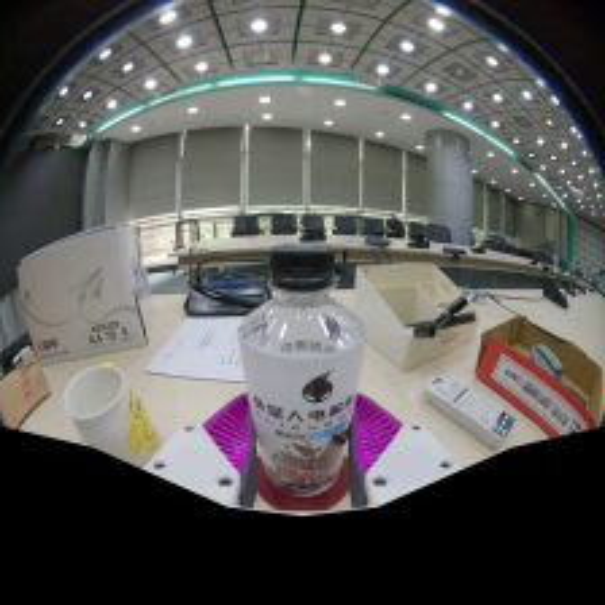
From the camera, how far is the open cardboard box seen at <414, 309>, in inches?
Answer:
16.3 inches
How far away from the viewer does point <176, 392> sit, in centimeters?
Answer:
26.3 centimeters
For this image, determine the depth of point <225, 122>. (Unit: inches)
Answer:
139.6 inches
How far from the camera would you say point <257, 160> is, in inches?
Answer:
169.9 inches
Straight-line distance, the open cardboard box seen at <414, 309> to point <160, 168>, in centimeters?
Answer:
535.1 centimeters
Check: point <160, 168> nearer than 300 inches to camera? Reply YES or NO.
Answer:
YES
